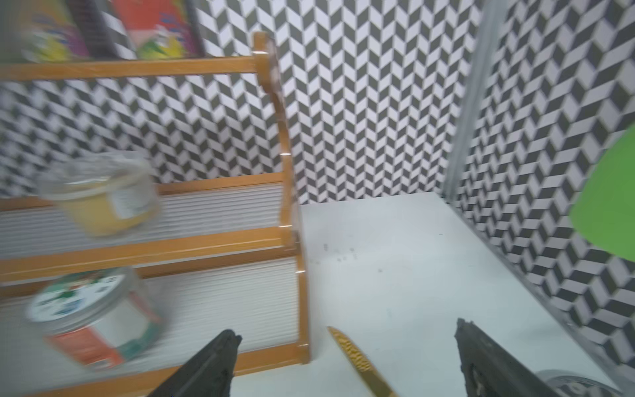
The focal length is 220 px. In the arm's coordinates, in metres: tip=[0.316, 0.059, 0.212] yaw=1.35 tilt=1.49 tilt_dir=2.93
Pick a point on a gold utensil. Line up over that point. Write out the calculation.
Gold utensil: at (358, 361)
Spot straight below the gripper: below the image
Error right in the image ≈ 0.020 m
Error up in the image ≈ 0.091 m
Image right, in the arm's axes = (cos(yaw), sin(yaw)) = (cos(1.35), sin(1.35)) = (0.219, 0.976)
Image up, in the arm's axes = (-sin(yaw), cos(yaw)) = (-0.976, 0.219)
Move = error right · image right + error up · image up = 0.020 · (0.219, 0.976) + 0.091 · (-0.976, 0.219) = (-0.084, 0.039) m
Target = tip + move = (0.316, 0.059) + (-0.084, 0.039) = (0.232, 0.098) m
Distance to move = √((-0.084)² + 0.039²) = 0.093 m
Lined up before moving (within 0.02 m)? 0.093 ≥ 0.02, so no
